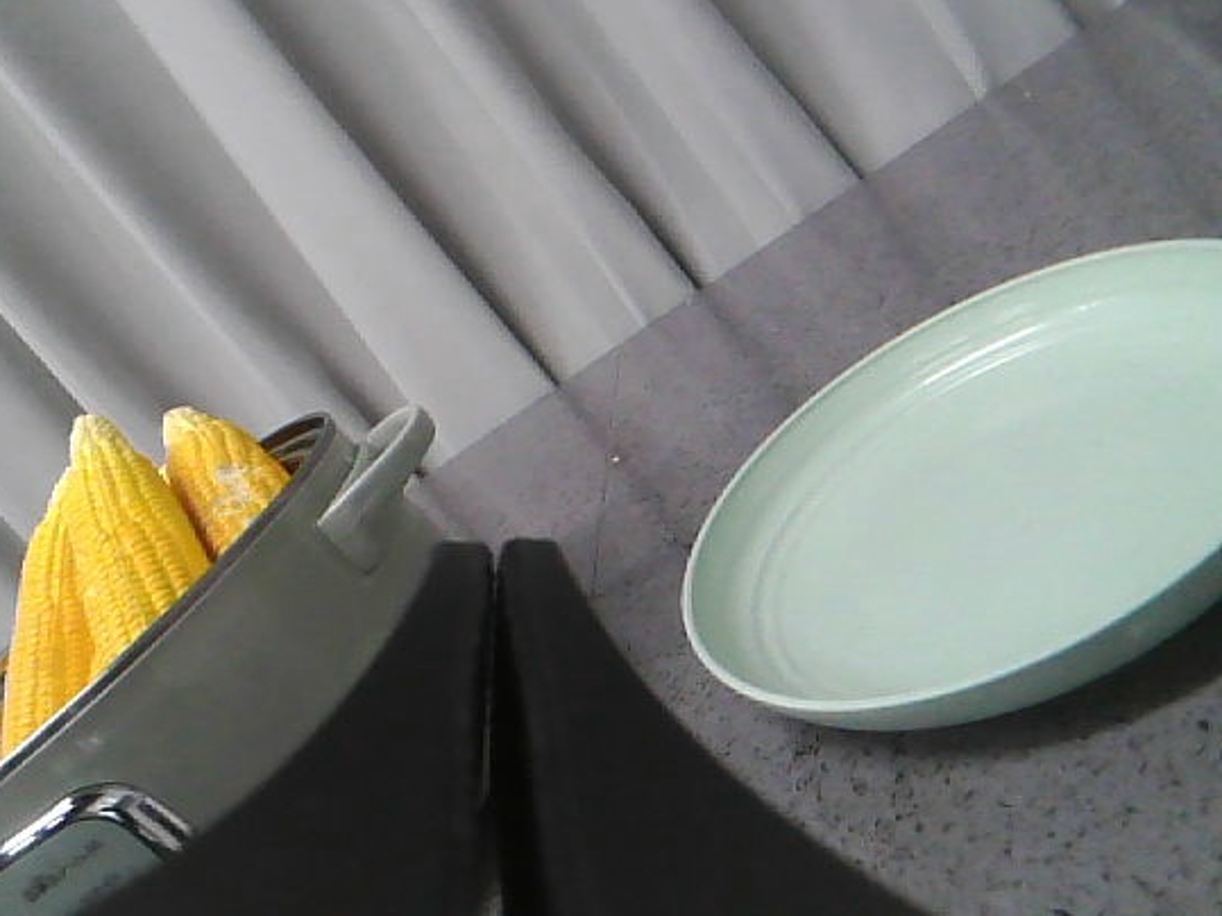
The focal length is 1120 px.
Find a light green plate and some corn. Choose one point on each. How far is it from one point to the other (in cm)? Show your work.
Light green plate: at (982, 520), depth ≈ 33.7 cm
Corn: at (227, 479), depth ≈ 46.5 cm
Gap in the image plane ≈ 25.5 cm
Depth gap = 46.5 − 33.7 = 12.8 cm
Total distance = √(gap in the image plane² + depth gap²) = √(25.5² + 12.8²) = 28.5 cm
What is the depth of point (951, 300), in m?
0.498
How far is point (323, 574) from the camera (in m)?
0.365
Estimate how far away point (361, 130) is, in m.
0.783
